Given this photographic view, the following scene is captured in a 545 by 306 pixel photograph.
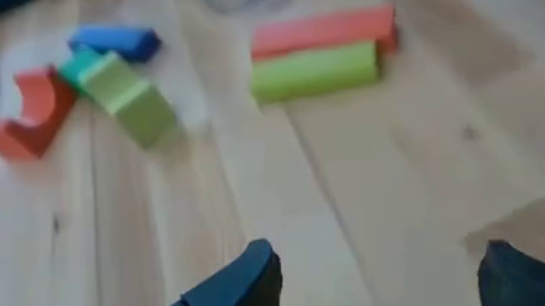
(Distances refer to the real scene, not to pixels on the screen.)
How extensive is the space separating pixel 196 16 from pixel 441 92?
0.711ft

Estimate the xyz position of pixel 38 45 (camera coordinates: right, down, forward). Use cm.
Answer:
(-20.1, -9.2, 43.6)

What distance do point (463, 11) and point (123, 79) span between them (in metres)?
0.217

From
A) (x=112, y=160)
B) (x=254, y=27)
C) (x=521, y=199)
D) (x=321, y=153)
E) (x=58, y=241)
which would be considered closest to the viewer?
(x=521, y=199)

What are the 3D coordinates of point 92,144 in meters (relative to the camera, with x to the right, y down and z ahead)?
(-0.114, -0.005, 0.315)

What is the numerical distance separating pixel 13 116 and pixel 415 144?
0.997 feet

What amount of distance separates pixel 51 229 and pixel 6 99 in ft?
0.546

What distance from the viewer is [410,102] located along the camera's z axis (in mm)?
241

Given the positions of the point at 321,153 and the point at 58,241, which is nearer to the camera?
the point at 321,153

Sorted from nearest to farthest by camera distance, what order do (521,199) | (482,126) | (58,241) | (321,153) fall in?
(521,199)
(482,126)
(321,153)
(58,241)

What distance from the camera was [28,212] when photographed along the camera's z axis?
293 millimetres

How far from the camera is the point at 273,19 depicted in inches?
13.32

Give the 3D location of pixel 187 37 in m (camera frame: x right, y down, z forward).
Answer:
(-0.062, -0.086, 0.362)

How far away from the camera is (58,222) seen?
27.8 centimetres

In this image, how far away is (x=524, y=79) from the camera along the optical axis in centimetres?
22.2

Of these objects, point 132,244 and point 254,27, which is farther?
point 254,27

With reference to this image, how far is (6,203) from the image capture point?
0.306 m

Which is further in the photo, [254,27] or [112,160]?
[254,27]

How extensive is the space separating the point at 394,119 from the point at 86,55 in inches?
9.22

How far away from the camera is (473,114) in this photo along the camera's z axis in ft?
0.722

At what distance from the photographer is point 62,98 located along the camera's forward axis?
34.4 centimetres

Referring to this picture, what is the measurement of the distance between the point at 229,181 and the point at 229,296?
0.177 metres

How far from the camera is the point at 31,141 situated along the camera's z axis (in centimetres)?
32.1
